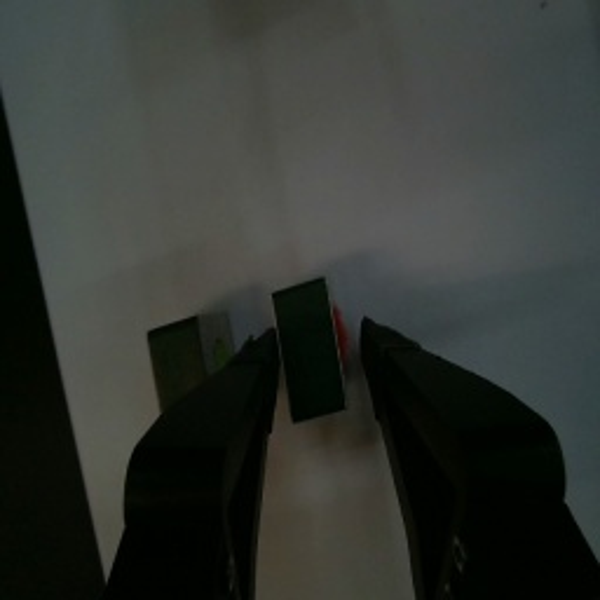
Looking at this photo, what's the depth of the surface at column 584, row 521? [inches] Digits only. 6.0
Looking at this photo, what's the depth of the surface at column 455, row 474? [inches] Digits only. 3.1
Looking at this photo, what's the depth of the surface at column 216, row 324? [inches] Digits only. 6.0
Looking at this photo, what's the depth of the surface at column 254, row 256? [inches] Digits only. 6.6
